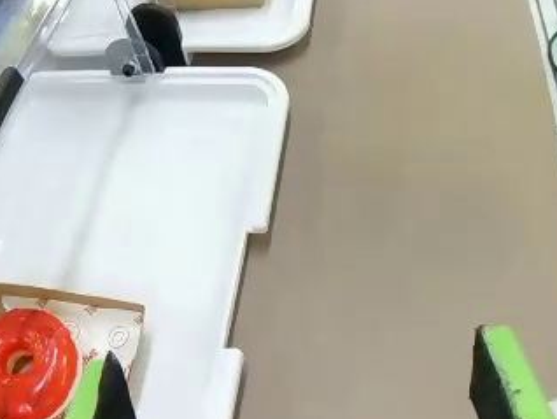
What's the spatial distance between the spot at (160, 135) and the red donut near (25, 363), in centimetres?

Roughly 24.4 cm

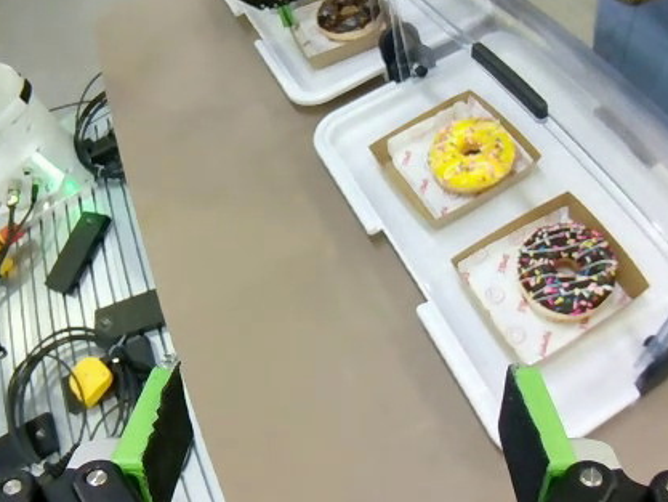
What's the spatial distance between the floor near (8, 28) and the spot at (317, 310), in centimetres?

Roughly 344.5 cm

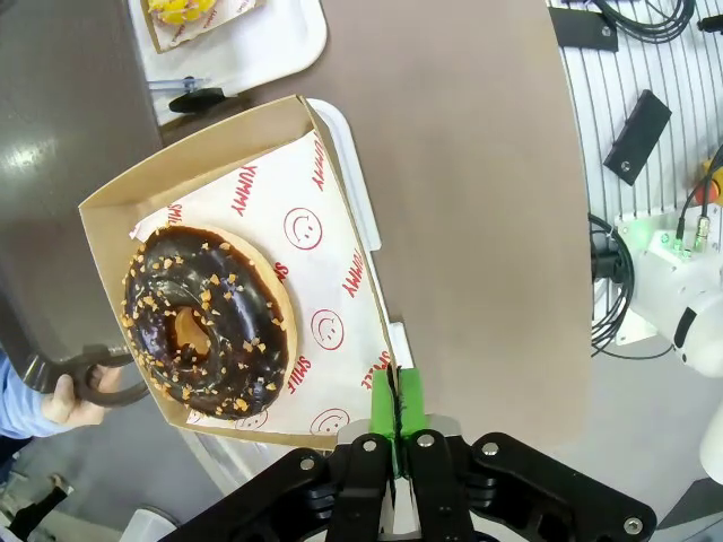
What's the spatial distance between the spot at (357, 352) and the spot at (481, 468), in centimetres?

Roughly 8.6 cm

